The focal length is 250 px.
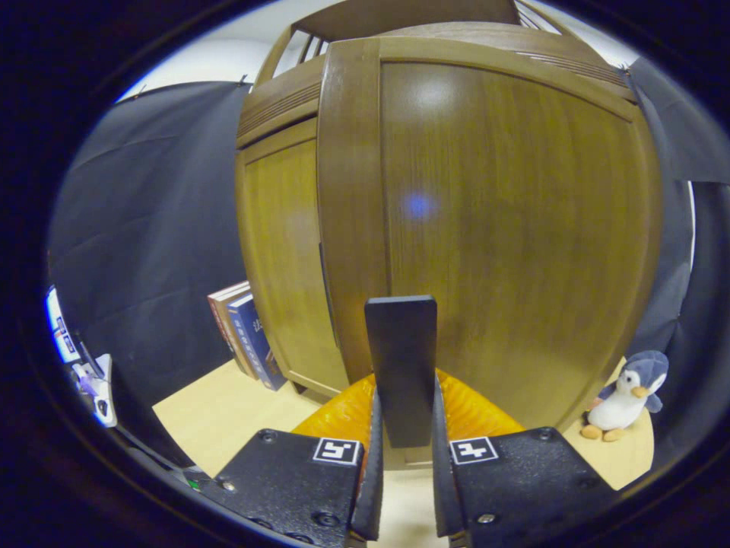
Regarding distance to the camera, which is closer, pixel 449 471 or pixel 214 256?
pixel 449 471

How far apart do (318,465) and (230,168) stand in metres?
0.675

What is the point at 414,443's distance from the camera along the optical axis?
12.1cm

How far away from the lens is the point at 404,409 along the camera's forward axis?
116 mm

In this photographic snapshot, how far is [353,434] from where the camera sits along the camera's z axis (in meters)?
0.078

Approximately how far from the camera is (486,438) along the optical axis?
0.193 feet

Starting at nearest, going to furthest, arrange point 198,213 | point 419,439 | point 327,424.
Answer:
point 327,424 < point 419,439 < point 198,213

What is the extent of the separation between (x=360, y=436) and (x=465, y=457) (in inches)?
1.62

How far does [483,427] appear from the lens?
0.073 meters

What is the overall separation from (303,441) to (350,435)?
0.020 meters

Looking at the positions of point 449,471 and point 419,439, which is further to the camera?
point 419,439

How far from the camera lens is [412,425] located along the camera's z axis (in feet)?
0.387

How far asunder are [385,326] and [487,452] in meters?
0.073

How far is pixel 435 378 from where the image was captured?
0.399ft

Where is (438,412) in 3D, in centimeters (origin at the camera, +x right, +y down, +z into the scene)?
(3.0, 6.8, 9.0)

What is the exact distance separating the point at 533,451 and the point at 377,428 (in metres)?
0.061

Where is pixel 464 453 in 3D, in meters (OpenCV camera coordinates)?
(0.029, 0.063, 0.054)

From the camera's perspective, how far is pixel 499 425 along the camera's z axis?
2.79 inches

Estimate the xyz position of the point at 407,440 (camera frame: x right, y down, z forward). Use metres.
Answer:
(0.022, 0.115, 0.121)

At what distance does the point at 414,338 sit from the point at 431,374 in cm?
2.5

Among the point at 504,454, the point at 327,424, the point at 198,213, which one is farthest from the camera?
the point at 198,213

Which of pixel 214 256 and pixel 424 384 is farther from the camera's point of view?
pixel 214 256

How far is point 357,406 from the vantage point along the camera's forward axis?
3.91 inches
